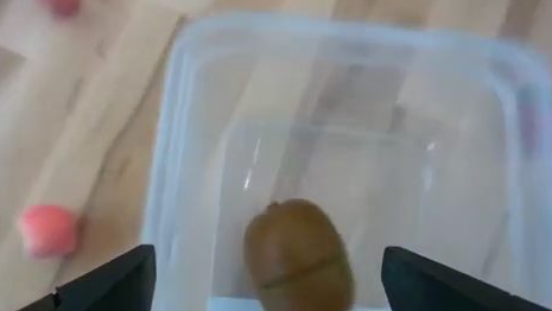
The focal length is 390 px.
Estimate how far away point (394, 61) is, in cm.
24.4
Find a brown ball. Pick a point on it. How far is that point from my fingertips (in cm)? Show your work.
Where the fingertips would meet: at (271, 262), depth ≈ 11.0 cm
Brown ball: at (298, 266), depth ≈ 17.1 cm
Ahead = object depth − fingertip depth = 17.1 − 11.0 = 6.1 cm
Right of the fingertips ≈ 1.8 cm
Down from the fingertips ≈ 1.3 cm
Total distance = √(ahead² + right² + down²) = √(6.1² + 1.8² + 1.3²) = 6.5 cm
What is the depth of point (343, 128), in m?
0.236
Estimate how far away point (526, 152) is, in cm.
23.0
